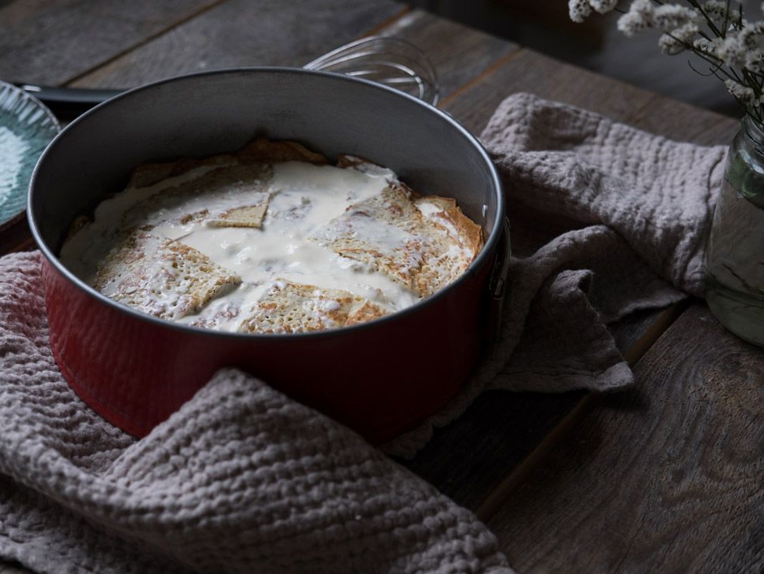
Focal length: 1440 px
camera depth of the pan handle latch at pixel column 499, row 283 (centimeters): 70
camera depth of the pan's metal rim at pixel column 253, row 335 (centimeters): 64
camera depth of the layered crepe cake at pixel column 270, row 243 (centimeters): 76
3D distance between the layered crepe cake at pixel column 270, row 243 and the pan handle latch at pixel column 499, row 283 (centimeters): 13
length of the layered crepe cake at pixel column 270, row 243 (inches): 9
